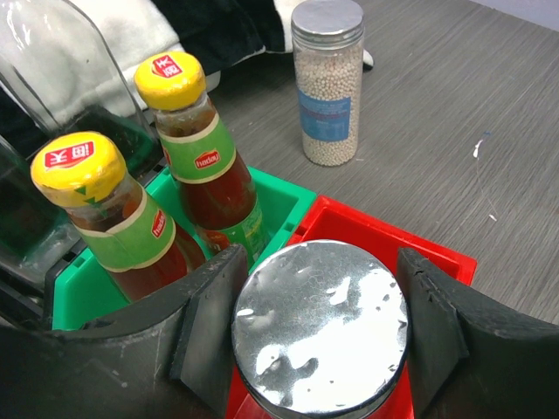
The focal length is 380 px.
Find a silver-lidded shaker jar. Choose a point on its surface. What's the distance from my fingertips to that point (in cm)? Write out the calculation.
Where the fingertips would meet: pixel (320, 257), depth ≈ 14.9 cm
Silver-lidded shaker jar: pixel (320, 325), depth ≈ 11.8 cm
Ahead = object depth - fingertip depth = 11.8 - 14.9 = -3.1 cm
Right of the fingertips ≈ 0.1 cm
Down from the fingertips ≈ 1.8 cm
Straight-line distance = √(ahead² + right² + down²) = √((-3.1)² + 0.1² + 1.8²) = 3.6 cm
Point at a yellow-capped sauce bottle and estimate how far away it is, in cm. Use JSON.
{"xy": [145, 249], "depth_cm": 18.5}
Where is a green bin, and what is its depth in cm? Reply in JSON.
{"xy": [88, 297], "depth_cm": 26.2}
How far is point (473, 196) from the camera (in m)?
0.373
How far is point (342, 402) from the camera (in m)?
0.106
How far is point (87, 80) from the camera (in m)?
0.229
